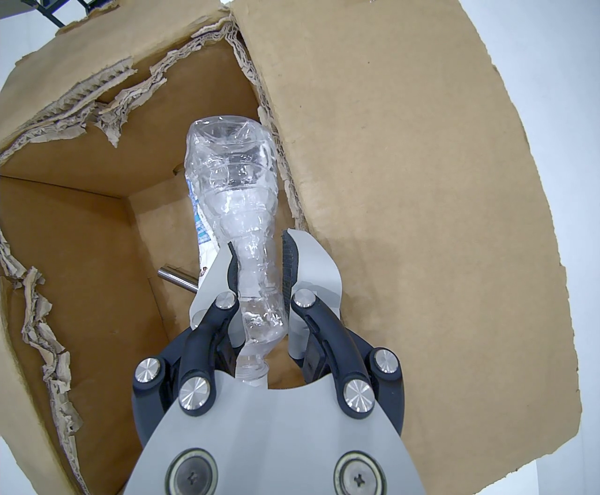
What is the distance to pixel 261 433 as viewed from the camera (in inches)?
2.57

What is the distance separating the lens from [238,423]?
6.6 cm

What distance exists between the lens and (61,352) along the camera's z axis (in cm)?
18.2

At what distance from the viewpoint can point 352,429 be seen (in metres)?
0.067

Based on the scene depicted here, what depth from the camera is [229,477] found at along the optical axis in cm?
5.9

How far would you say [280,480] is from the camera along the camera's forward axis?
5.9cm

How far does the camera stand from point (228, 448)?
2.47 inches
